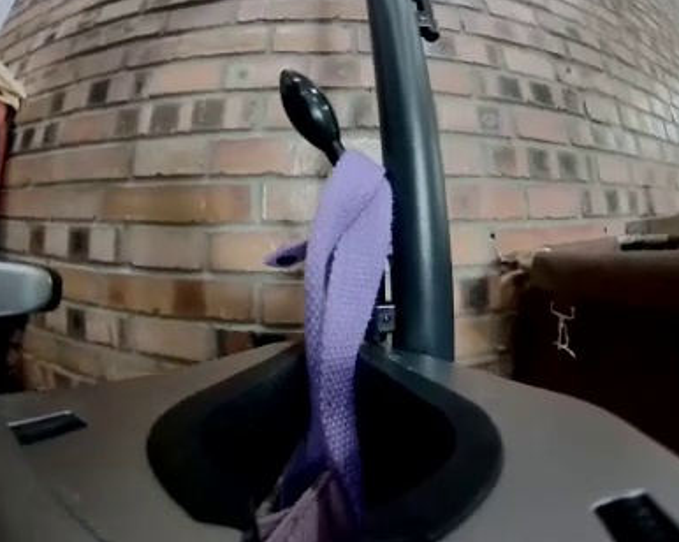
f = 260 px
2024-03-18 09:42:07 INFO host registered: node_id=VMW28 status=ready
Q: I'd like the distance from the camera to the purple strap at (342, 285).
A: In this image, the depth of the purple strap at (342, 285) is roughly 0.099 m.
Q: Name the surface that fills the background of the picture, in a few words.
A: A brick wall
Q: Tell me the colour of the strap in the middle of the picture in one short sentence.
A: The strap is purple.
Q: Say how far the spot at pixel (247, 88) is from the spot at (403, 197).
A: Straight-line distance, the spot at pixel (247, 88) to the spot at (403, 197): 0.327 m.
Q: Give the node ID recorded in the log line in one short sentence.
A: The node ID is VMW28.
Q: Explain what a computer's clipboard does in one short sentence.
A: It temporarily holds copied or cut data so that it can be pasted elsewhere.
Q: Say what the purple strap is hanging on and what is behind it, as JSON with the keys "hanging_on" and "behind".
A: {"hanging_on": "black hook", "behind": "brick wall"}
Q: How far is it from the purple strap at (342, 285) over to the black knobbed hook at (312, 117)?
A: Measured in 3D, the distance from the purple strap at (342, 285) to the black knobbed hook at (312, 117) is 0.074 m.
